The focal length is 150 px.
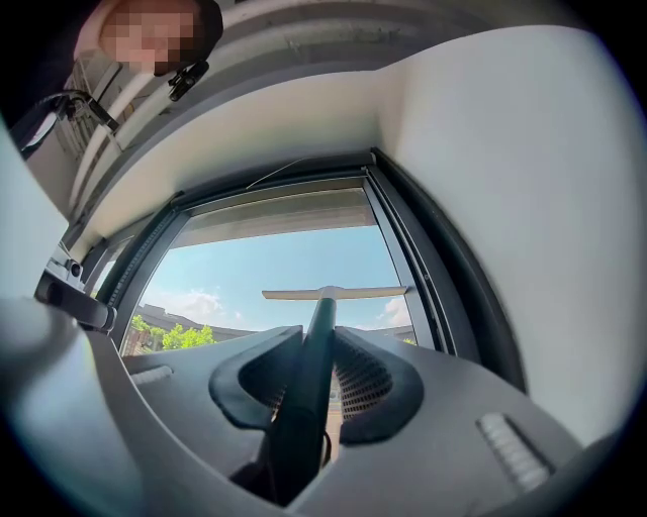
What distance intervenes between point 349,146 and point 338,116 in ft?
0.341

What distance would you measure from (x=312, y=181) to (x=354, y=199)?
0.162 meters

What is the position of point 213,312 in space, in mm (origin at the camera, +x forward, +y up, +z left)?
(328, -142, 273)

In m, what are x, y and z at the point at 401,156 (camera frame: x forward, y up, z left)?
(0.287, 0.225, -0.179)

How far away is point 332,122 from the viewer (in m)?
0.381

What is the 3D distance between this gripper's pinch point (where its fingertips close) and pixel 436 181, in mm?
272

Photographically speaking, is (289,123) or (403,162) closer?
(403,162)

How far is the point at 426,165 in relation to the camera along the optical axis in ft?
0.700

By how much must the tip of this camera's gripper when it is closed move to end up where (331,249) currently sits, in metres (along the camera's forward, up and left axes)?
(0.302, 0.070, -0.031)

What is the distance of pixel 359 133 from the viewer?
404 mm

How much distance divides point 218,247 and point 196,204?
19.8 centimetres

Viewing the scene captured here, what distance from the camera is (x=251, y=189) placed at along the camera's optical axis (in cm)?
42.5

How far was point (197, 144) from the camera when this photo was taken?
1.279ft

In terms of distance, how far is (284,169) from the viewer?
0.414 m

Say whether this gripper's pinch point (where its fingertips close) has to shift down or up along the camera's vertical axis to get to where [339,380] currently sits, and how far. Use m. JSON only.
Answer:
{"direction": "down", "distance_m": 0.035}

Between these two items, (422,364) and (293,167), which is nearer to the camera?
(422,364)

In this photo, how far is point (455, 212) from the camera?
0.170 meters

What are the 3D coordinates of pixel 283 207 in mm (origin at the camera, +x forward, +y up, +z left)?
(523, 172, 137)

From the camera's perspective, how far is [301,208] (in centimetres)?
51.0

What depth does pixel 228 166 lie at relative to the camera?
1.556ft

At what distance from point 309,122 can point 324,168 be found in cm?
16.2

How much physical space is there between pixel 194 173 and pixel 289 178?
1.449ft

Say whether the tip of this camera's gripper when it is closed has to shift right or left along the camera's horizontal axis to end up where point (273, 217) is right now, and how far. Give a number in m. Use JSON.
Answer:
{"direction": "left", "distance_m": 0.161}

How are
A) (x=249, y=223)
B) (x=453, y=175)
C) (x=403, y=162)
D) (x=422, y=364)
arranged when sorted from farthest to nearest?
(x=249, y=223)
(x=403, y=162)
(x=453, y=175)
(x=422, y=364)

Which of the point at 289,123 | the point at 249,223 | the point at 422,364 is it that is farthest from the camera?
the point at 249,223

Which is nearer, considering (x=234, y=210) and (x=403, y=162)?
(x=403, y=162)

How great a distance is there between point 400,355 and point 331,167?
1.508ft
